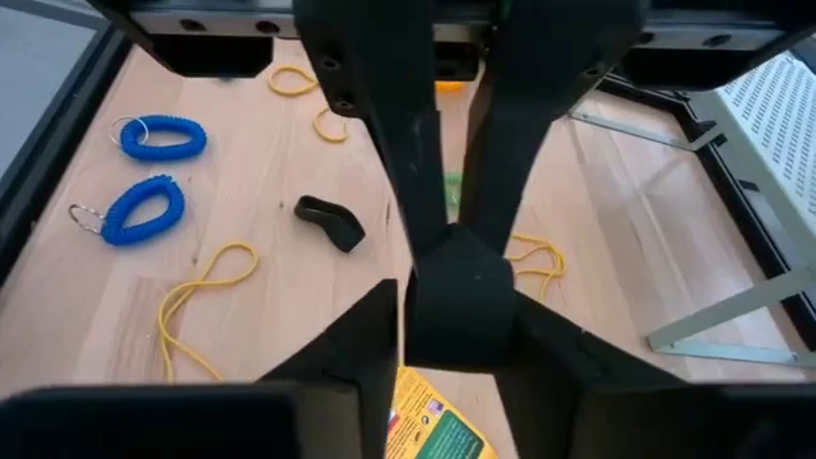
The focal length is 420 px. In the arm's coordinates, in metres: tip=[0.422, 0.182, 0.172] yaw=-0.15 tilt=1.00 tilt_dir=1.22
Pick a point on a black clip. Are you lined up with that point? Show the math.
Black clip: pixel (321, 212)
Going straight down, the gripper lands at: (331, 424)
Offset right in the picture ≈ -0.027 m
Offset up in the picture ≈ 0.144 m
Picture right, in the arm's axes = (cos(yaw), sin(yaw)) = (cos(-0.15), sin(-0.15)) = (0.989, -0.149)
Picture up, in the arm's axes = (-sin(yaw), cos(yaw)) = (0.149, 0.989)
Move = offset right × picture right + offset up × picture up = -0.027 × (0.989, -0.149) + 0.144 × (0.149, 0.989) = (-0.005, 0.146) m
Target = tip + move = (0.422, 0.182) + (-0.005, 0.146) = (0.417, 0.328) m
Distance to move = √((-0.005)² + 0.146²) = 0.146 m
Lined up (within 0.02 m)? 0.146 ≥ 0.02, so no
